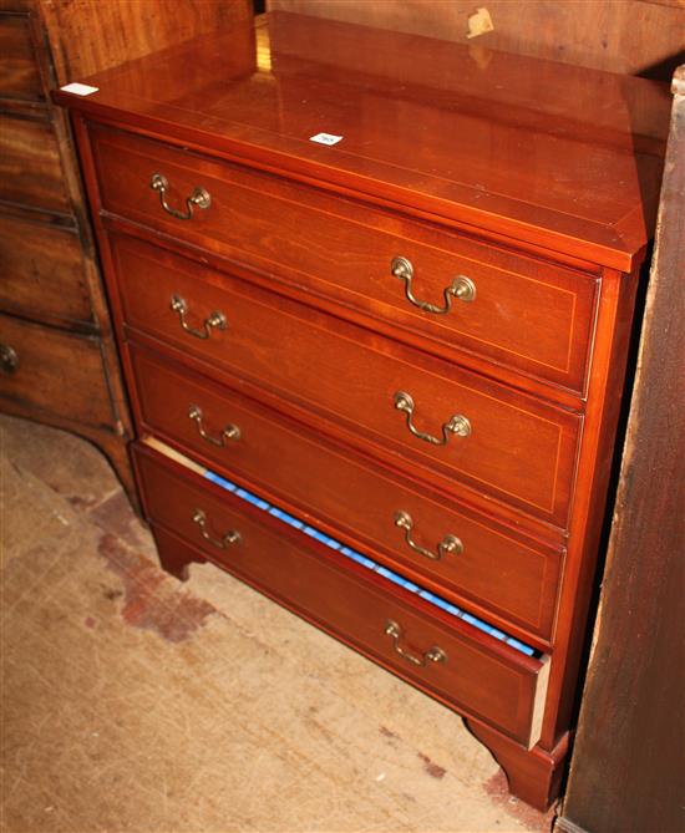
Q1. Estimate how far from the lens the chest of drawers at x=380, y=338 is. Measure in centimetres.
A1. 184.6 cm

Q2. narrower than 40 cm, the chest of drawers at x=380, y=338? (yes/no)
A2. no

